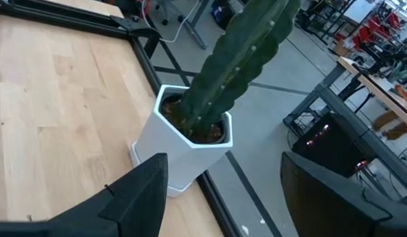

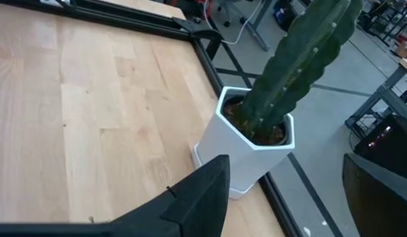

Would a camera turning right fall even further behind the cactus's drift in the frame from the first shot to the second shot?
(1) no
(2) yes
(1) no
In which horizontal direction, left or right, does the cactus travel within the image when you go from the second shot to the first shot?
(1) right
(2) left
(2) left
